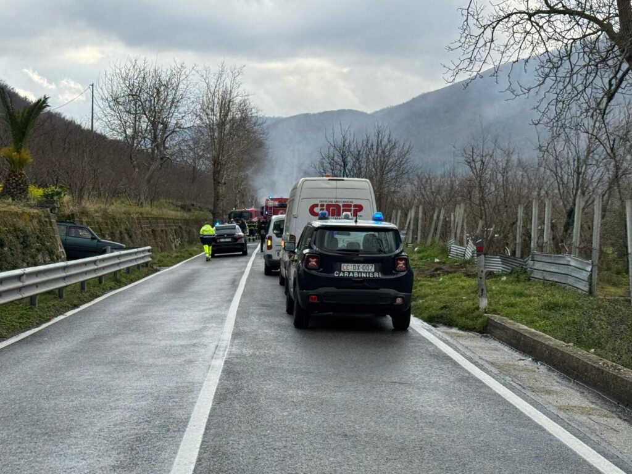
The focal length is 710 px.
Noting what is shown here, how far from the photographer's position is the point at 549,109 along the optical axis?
520 inches

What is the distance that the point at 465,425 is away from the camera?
5355 millimetres

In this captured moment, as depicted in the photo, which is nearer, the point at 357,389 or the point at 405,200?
the point at 357,389

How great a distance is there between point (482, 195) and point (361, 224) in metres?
11.6

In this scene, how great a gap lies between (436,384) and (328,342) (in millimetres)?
2666

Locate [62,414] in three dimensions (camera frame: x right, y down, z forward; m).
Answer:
(-1.97, 1.38, 5.51)

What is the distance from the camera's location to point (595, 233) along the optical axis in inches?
494

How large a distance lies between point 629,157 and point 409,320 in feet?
60.3

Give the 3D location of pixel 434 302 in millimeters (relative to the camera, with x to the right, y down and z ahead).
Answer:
(2160, 1195, 12883)

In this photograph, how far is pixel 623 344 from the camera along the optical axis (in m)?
7.97

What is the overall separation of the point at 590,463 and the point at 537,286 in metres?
9.65

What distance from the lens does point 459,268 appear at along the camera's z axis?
1902cm

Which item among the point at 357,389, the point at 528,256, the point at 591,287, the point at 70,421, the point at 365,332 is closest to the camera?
the point at 70,421

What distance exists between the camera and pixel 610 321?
31.6 ft

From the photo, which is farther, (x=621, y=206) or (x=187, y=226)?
(x=187, y=226)

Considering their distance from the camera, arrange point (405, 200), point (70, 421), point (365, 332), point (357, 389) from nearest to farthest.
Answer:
point (70, 421) → point (357, 389) → point (365, 332) → point (405, 200)

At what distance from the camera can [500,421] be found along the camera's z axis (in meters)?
5.50

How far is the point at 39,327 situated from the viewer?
34.6 feet

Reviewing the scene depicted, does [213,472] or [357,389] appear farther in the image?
[357,389]

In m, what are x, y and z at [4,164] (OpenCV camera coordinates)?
(-12.72, -2.96, 28.95)

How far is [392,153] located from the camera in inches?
1388

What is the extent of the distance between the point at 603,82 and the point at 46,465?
1223cm

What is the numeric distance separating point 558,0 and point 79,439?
36.2ft
